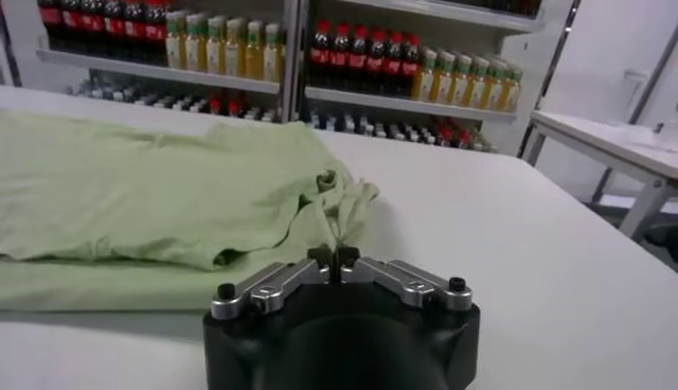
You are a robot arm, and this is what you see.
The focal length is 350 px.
which is nearer, the spot at (264, 200) or the spot at (556, 83)
1. the spot at (264, 200) 2. the spot at (556, 83)
=> 1
Tell me the distance between the camera and the shirt seen at (159, 190).
1. 248 mm 2. 352 mm 3. 175 mm
=> 2
Is the spot at (592, 82) nearer than 1200 mm to the camera or not?
1. Yes 2. No
=> 2
I want to know how far the spot at (53, 213) is from the shirt seen at (159, 190).
1. 131 mm 2. 86 mm
=> 2
I need the actual distance from the spot at (592, 82) to the spot at (71, 29), not the on-screen one.
1. 7202 mm 2. 3642 mm 3. 5122 mm 4. 2590 mm
=> 4
Compare the spot at (598, 370) with the spot at (53, 213): which one is closer to the camera?
1. the spot at (53, 213) 2. the spot at (598, 370)
=> 2
What is the distance between the spot at (598, 370) and the spot at (556, 83), measured point to point?
1. 474 mm 2. 1034 mm 3. 2254 mm 4. 4912 mm
=> 3
Depth to the spot at (71, 29), please.
1. 3273 mm 2. 1279 mm 3. 2046 mm
=> 2
